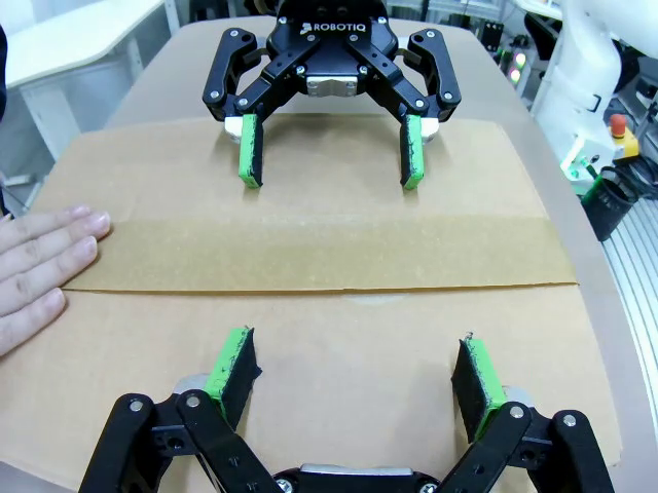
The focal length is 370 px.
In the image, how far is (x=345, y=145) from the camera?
23.8 cm

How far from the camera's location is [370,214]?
203 mm

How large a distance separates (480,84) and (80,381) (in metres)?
0.580

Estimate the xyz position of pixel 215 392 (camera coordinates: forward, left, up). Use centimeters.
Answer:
(10.2, 3.4, -4.2)

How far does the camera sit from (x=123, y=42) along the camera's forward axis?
0.808 metres

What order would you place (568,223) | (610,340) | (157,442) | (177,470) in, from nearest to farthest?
(157,442)
(177,470)
(610,340)
(568,223)

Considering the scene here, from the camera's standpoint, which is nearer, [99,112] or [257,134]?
[257,134]

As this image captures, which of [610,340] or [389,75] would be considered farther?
[610,340]

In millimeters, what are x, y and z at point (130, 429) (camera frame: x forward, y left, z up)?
(78, 51, -45)

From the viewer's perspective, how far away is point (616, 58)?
400 millimetres

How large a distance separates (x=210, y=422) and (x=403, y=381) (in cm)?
8.9

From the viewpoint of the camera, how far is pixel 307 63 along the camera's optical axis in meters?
0.203

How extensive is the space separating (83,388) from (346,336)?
0.127 metres

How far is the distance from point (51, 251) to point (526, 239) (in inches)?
10.52

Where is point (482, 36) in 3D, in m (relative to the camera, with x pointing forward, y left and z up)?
(1.325, -0.660, 0.927)

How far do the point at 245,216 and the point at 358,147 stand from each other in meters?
0.089

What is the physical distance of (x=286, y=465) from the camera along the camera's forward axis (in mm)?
129

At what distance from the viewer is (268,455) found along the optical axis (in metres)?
0.131

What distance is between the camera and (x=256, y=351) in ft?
0.512

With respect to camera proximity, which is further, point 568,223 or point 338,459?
point 568,223

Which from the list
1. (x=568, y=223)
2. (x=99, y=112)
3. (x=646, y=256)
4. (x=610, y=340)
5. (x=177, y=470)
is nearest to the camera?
(x=177, y=470)

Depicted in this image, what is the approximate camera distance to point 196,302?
0.169m

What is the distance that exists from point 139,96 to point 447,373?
1.779ft
